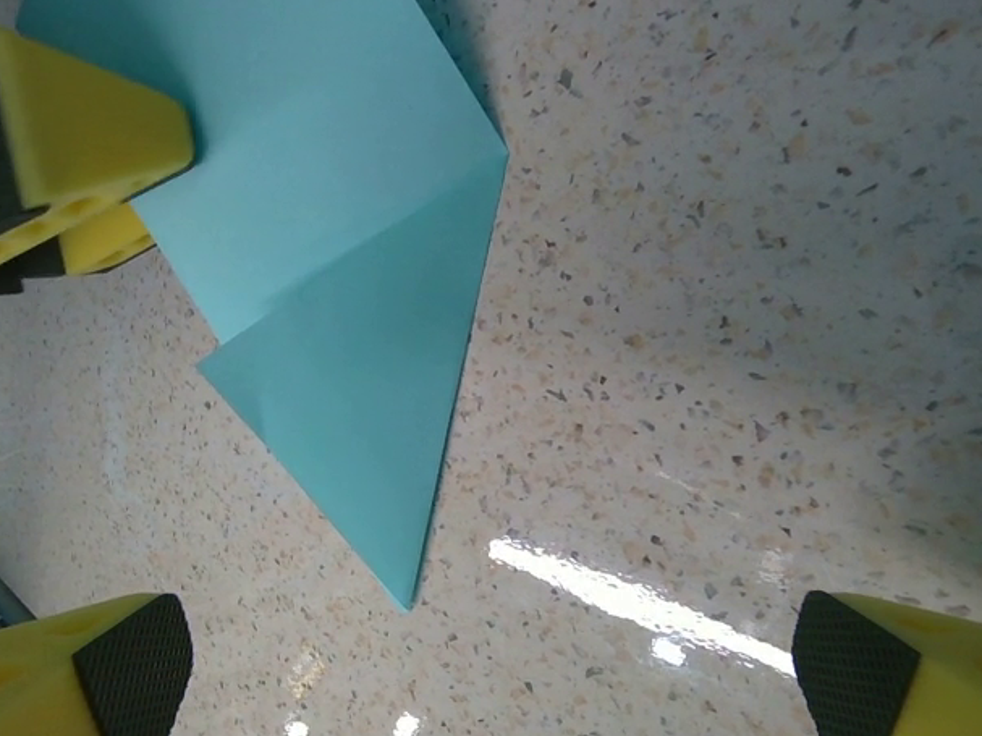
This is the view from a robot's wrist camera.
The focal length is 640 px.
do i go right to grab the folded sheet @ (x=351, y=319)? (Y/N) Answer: N
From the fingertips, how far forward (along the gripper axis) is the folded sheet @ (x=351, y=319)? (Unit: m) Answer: 0.091
